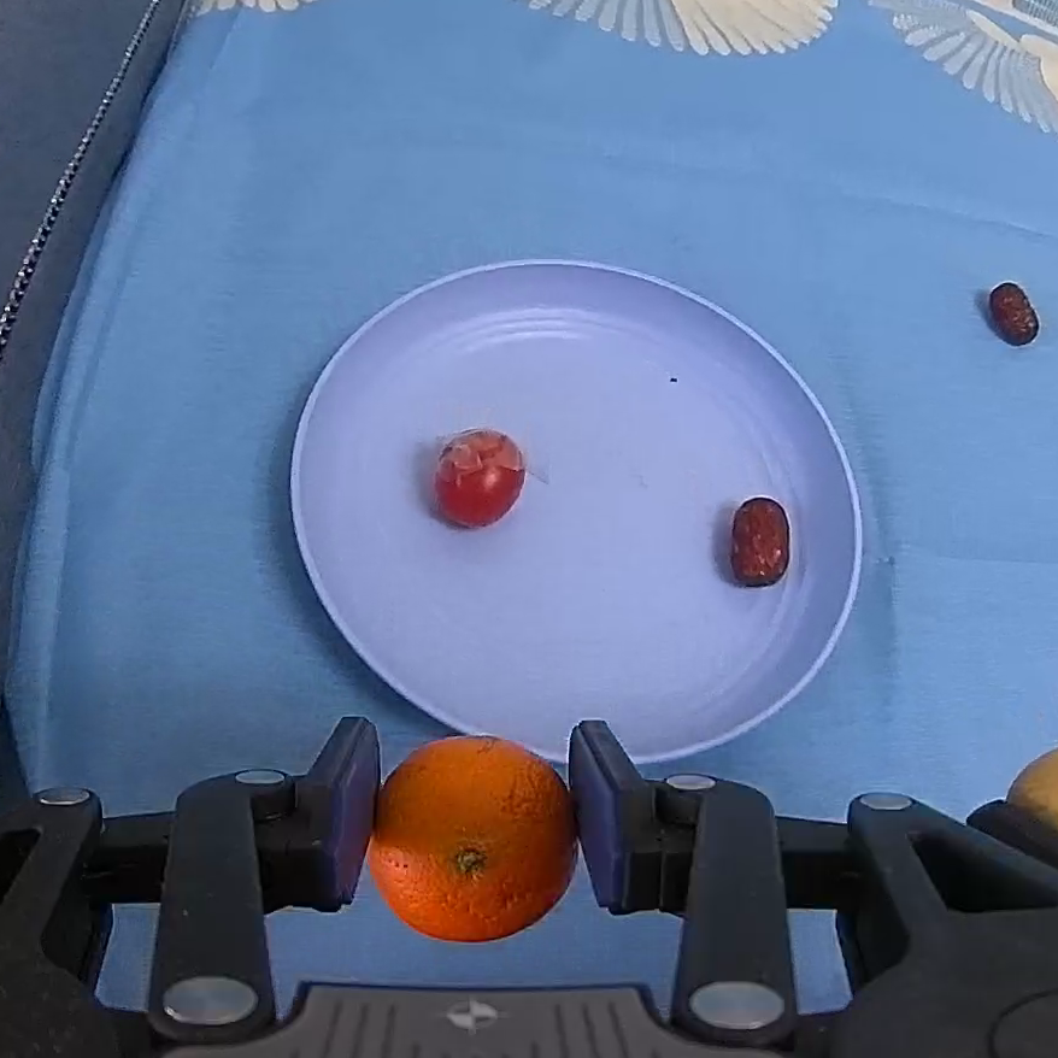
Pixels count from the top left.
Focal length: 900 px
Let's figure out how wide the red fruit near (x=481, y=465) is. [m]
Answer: Approximately 0.030 m.
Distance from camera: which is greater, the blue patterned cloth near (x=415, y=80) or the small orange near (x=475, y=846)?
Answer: Looks like the blue patterned cloth.
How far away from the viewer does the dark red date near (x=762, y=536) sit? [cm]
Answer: About 30.8 cm from the camera.
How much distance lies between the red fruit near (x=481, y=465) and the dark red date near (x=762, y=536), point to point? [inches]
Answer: That's roughly 4.1 in.
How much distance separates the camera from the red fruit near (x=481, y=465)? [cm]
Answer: 30.1 cm.
